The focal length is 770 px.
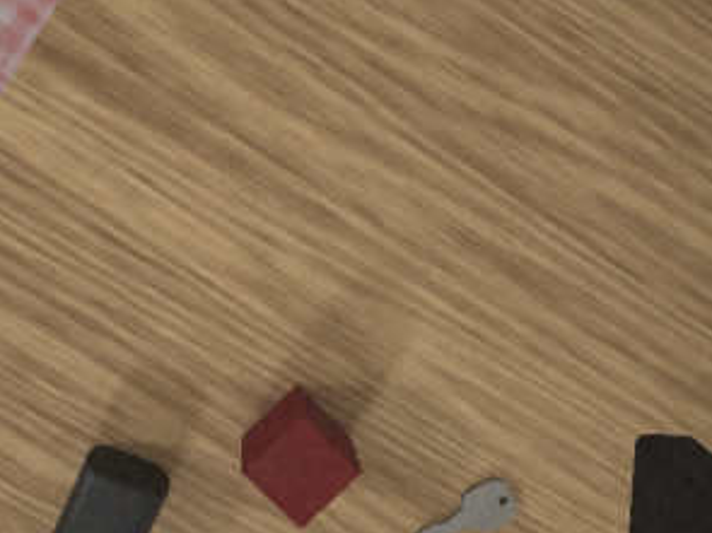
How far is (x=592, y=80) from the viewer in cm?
30.8

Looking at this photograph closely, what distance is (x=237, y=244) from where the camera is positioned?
301mm

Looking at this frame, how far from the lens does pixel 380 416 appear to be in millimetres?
325

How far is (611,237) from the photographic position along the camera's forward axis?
1.061 ft

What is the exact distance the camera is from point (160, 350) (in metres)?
0.306

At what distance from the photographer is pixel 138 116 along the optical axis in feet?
0.932

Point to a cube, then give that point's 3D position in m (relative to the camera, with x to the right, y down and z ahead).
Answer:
(300, 457), at (-0.022, 0.069, 0.290)

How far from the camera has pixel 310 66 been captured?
0.951 ft

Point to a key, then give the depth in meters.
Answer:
[471,512], 0.337 meters

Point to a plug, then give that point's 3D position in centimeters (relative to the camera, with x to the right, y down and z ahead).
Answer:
(109, 514), at (-9.3, 9.2, 29.1)
